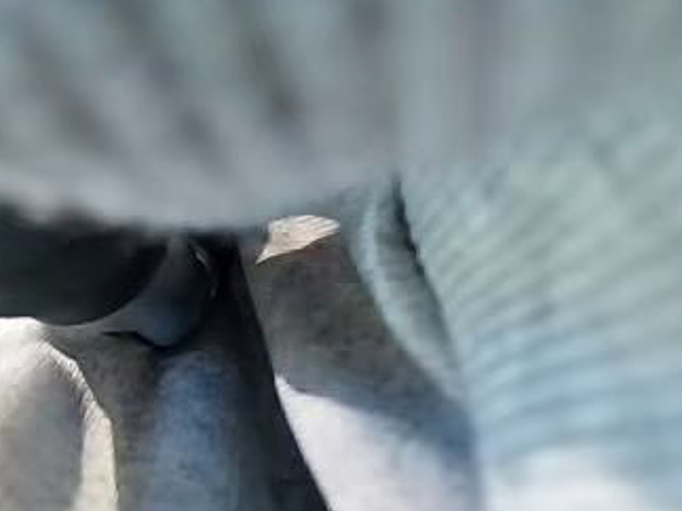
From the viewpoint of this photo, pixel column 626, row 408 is 3.6 inches away.
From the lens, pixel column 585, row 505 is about 2.8 inches away.
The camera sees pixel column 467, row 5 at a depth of 3.3 inches.
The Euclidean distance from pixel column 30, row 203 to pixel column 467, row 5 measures 2.2 inches.
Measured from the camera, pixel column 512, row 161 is 3.3 inches away.
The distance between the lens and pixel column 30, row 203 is 2.9 inches.
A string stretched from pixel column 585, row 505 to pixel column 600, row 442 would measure 0.7 inches.
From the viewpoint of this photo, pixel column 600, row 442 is 3.4 inches away.
